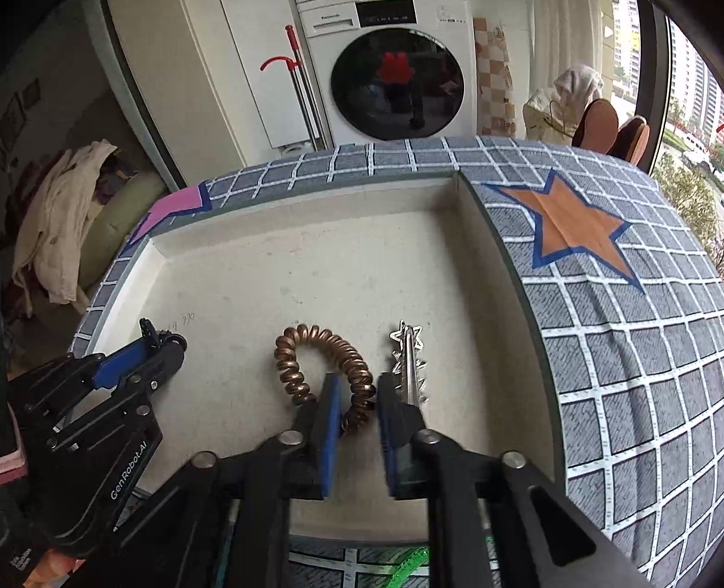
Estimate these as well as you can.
(1) Depth of the spot at pixel <165, 394> from the viewer?
(A) 0.044 m
(B) 0.024 m
(C) 0.080 m
(D) 0.145 m
Solution: (D)
(2) How far from the camera would you say the spot at pixel <211, 142> is?
(A) 0.221 m
(B) 0.745 m
(C) 0.406 m
(D) 1.368 m
Solution: (B)
(3) how far away is the spot at pixel <278, 326> from the camera in this shot
(A) 0.165 m
(B) 0.090 m
Solution: (A)
(4) depth of the spot at pixel <599, 354>
(A) 0.119 m
(B) 0.081 m
Solution: (A)
(5) Farther one, the spot at pixel <288, 437> or the spot at pixel <576, 177>?
(A) the spot at pixel <576, 177>
(B) the spot at pixel <288, 437>
Solution: (A)
(6) Where along the depth axis is the spot at pixel <293, 325>, counting from the camera?
(A) 0.062 m
(B) 0.101 m
(C) 0.264 m
(D) 0.163 m
Solution: (D)
